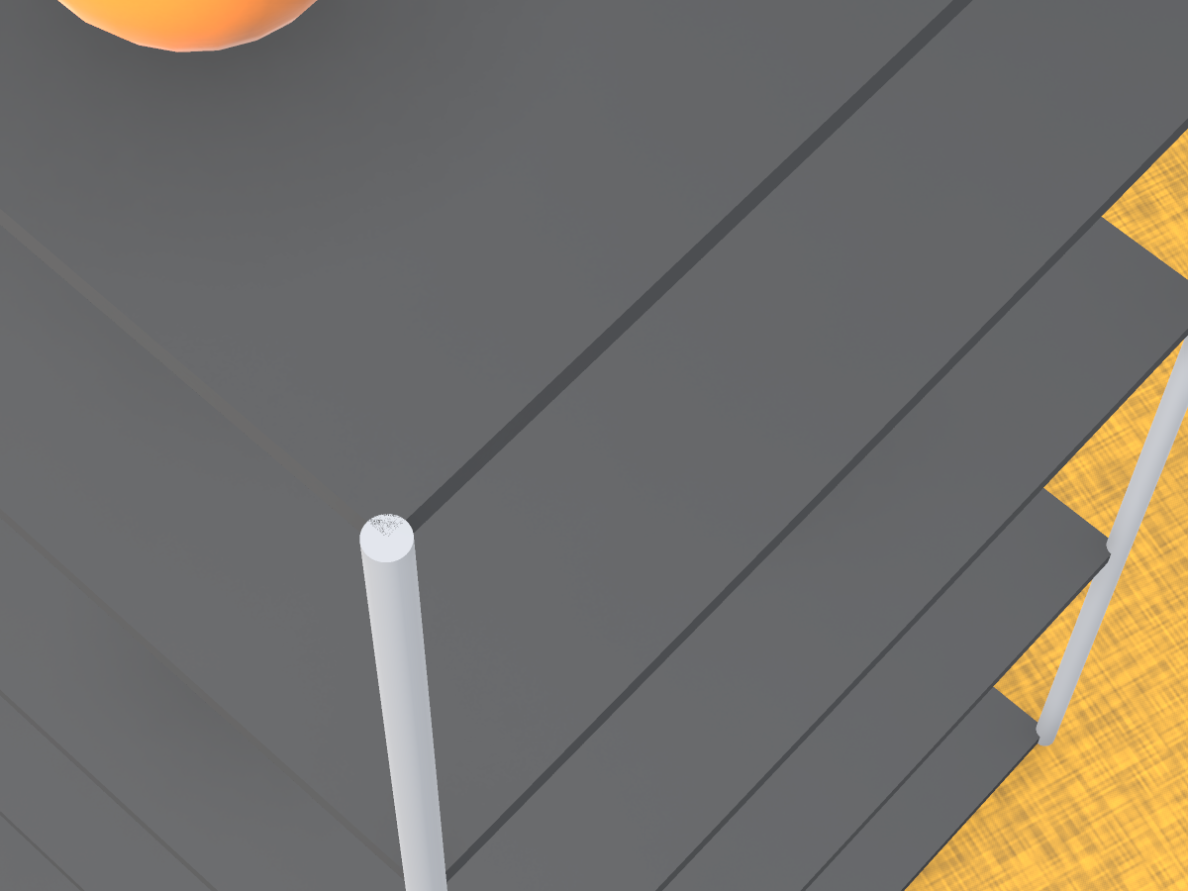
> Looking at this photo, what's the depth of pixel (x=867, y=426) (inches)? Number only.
25.2
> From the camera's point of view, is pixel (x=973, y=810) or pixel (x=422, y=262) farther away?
pixel (x=973, y=810)
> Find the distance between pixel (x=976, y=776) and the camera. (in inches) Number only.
44.1
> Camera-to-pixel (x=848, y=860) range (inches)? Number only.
43.5
